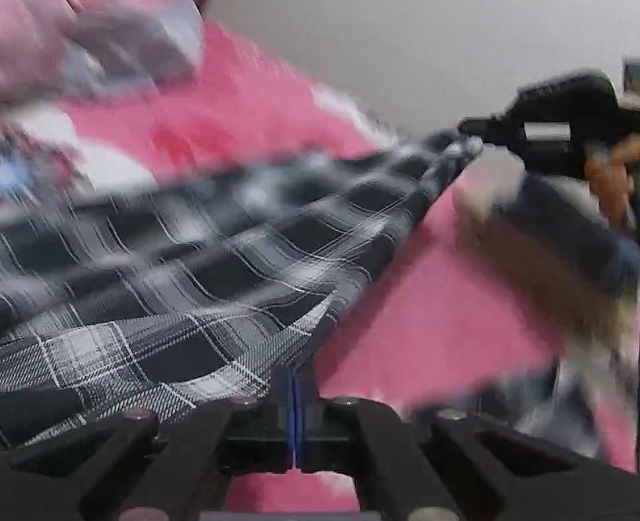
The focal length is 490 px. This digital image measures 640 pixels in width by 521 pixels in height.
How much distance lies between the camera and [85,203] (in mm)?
286

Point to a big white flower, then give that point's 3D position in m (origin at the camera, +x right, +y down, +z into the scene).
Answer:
(2,171), at (-0.215, -0.061, 0.279)

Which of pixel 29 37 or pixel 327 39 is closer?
pixel 29 37

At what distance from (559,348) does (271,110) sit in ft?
1.356

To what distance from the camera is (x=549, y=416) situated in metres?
0.261

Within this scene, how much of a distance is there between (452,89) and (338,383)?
49.95 inches

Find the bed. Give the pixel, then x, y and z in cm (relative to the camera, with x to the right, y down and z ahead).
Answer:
(429,339), at (7.6, 5.4, 33.2)

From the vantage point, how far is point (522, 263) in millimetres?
476

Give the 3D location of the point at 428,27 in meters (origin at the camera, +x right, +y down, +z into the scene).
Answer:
(0.330, -0.688, 1.314)

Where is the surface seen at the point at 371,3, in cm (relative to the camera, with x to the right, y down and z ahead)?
(17.2, -80.4, 138.7)

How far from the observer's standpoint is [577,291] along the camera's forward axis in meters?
0.442

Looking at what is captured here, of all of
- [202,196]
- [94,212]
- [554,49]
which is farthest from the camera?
[554,49]

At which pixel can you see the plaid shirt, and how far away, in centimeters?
(128, 299), 23.1 centimeters

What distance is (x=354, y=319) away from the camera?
0.314m

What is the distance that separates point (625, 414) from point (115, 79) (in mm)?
577

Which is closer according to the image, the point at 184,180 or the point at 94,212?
the point at 94,212

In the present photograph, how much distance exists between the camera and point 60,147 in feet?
1.085

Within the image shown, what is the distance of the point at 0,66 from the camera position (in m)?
0.288

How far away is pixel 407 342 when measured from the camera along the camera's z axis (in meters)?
0.318

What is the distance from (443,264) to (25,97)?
15.79 inches
